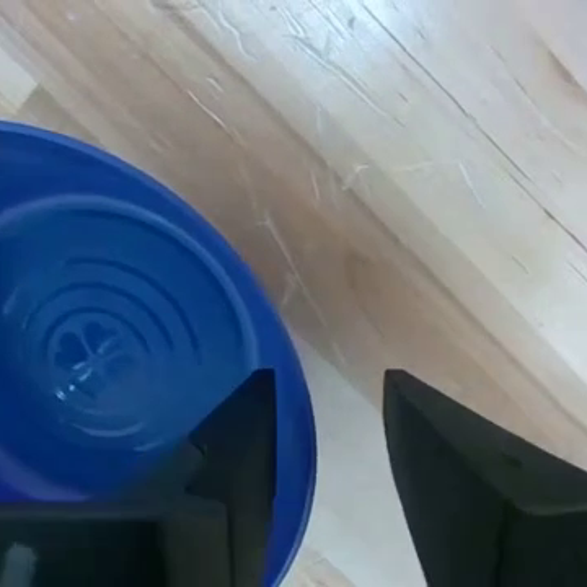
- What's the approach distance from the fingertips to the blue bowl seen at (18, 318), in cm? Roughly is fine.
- 3 cm
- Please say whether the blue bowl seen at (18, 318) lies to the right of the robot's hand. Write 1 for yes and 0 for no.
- 0
